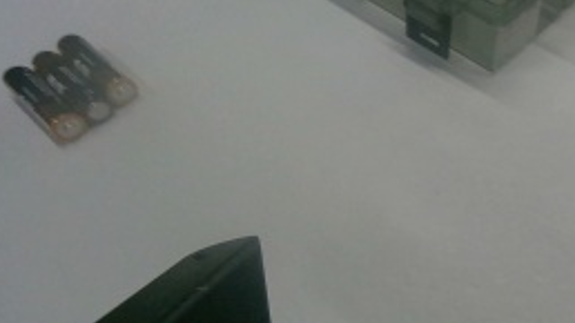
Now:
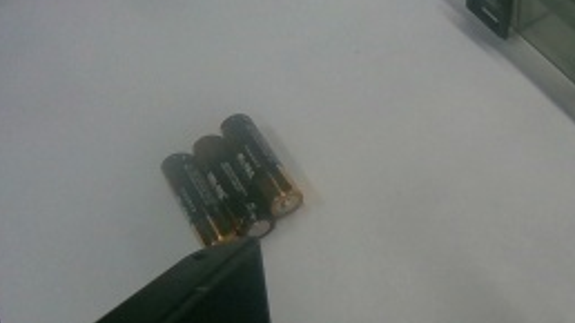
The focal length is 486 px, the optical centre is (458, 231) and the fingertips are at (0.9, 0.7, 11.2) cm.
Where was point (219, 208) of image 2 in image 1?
[59, 97]
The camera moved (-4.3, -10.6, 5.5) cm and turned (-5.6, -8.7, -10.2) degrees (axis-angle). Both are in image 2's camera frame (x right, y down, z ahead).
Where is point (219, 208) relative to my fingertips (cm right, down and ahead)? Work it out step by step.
Match in image 1: (59, 97)
Lens distortion: small
Corrected for the turn = (59, 97) rotated by (5.6, 8.7, 10.2) degrees = (188, 2)
Parallax in y = 2 - 208 = -206 px
Pixels from centre = 2 - 231 = -229 px
Depth = (focal length * move down - pixels from centre * move ahead) / parallax = (486 * (-10.6) - (-229) * 5.5) / (-206) = (-5151.6 - (-1259.5)) / (-206) = -3892.1 / (-206) = 18.9 cm
Right of the camera = (x - centre x) * depth / focal length = (219 - 458) * 18.9 / 486 = -9.3 cm
Down from the camera = (y - centre y) * depth / focal length = (208 - 231) * 18.9 / 486 = -0.9 cm
Offset = (right, down, depth) - fingertips = (-9.3, -0.9, 18.9) - (0.9, 0.7, 11.2) = (-10.2, -1.6, 7.7) cm
If I closed now, would that point be between the fingertips? no
